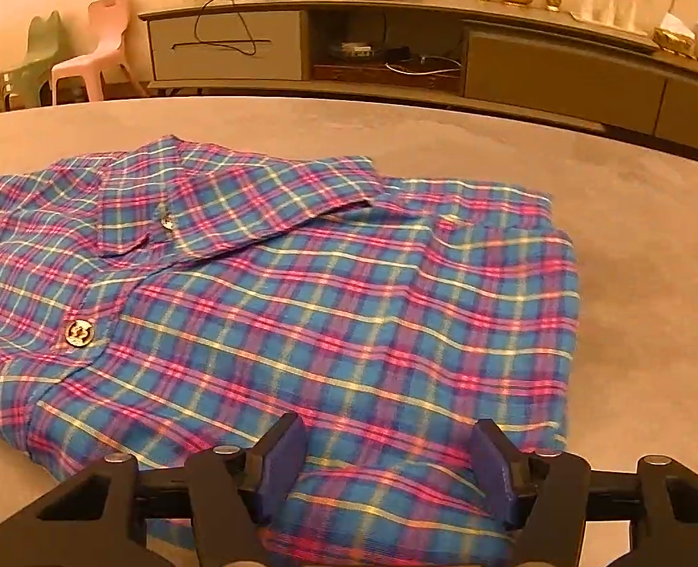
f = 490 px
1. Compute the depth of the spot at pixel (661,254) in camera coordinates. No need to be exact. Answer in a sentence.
From the lens, the spot at pixel (661,254) is about 32 centimetres away.
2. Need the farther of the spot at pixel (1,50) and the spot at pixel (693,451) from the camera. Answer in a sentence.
Seen from the camera, of the spot at pixel (1,50) and the spot at pixel (693,451) the further one is the spot at pixel (1,50).
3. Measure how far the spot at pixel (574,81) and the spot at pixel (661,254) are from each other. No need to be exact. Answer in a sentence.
The spot at pixel (574,81) and the spot at pixel (661,254) sit about 123 centimetres from each other.
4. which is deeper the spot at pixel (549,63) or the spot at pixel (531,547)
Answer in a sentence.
Checking the spot at pixel (549,63) against the spot at pixel (531,547), the farther from the camera turns out to be the spot at pixel (549,63).
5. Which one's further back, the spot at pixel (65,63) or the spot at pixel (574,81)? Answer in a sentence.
Of the spot at pixel (65,63) and the spot at pixel (574,81), the camera is farther from the spot at pixel (65,63).
